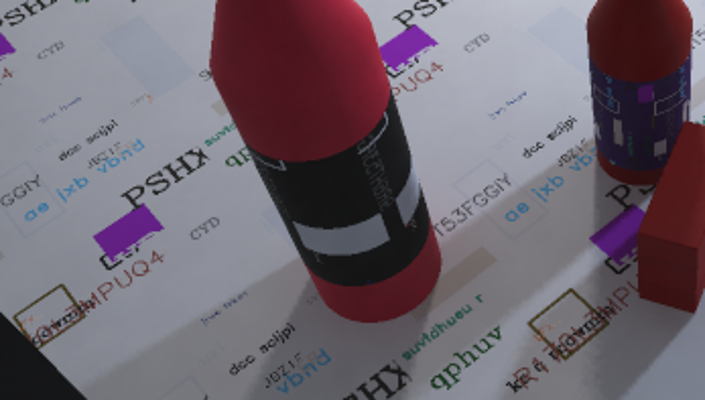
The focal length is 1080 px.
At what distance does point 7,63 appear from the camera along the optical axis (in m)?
0.83

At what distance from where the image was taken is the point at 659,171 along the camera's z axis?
630 millimetres

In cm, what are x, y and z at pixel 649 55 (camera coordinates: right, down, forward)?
(15.5, -7.6, 55.4)

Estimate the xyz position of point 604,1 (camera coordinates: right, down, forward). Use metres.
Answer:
(0.132, -0.105, 0.560)

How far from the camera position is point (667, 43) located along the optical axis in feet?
1.81

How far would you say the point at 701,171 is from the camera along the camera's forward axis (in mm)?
557

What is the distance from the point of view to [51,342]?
67.3 centimetres

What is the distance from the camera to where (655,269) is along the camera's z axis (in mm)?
563

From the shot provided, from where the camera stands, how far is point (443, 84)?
0.73 m

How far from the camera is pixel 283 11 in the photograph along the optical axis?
1.517 ft

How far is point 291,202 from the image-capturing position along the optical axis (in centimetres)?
54.5
